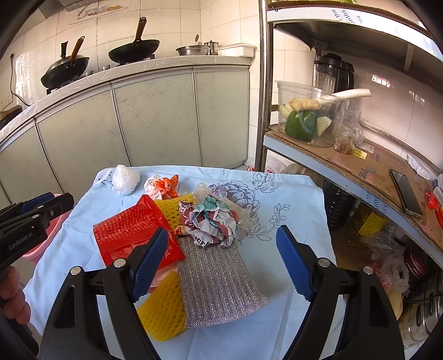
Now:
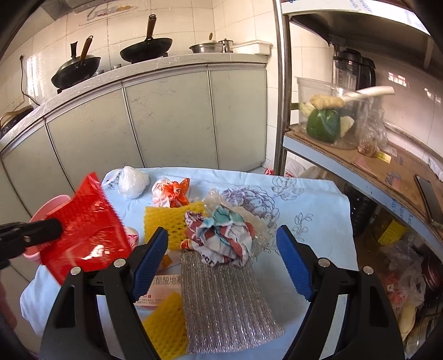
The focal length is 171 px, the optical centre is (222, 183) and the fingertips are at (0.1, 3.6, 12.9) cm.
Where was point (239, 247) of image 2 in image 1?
[225, 228]
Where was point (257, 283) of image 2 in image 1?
[242, 261]
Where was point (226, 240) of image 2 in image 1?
[214, 223]
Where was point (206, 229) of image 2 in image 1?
[198, 213]
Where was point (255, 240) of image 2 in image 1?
[239, 225]
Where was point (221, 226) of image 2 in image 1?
[210, 211]
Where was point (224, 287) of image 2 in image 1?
[214, 264]
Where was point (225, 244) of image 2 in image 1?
[213, 226]
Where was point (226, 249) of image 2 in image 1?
[214, 231]
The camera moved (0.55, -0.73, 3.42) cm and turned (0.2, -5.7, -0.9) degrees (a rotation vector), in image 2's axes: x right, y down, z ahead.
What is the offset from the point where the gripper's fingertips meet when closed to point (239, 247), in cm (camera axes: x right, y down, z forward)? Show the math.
Match in image 1: (225, 228)
Lens distortion: too large to triangulate
Depth by eye ~ 14.3 cm
Right of the camera ~ 1.6 cm
Down from the camera ~ 5.7 cm
From the fingertips = (right, down, depth) - fingertips = (1.6, 5.7, 14.3) - (0.1, 3.6, 12.9) = (1.5, 2.1, 1.4) cm
Is that point where the fingertips would close? no
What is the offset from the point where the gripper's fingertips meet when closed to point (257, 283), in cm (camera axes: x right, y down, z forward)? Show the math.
Match in image 1: (242, 261)
Lens distortion: too large to triangulate
Depth by eye ~ 15.3 cm
Right of the camera ~ 3.6 cm
Down from the camera ~ 10.4 cm
From the fingertips = (right, down, depth) - fingertips = (3.6, 10.4, 15.3) - (0.1, 3.6, 12.9) = (3.5, 6.8, 2.4) cm
Is that point where the fingertips would close? no
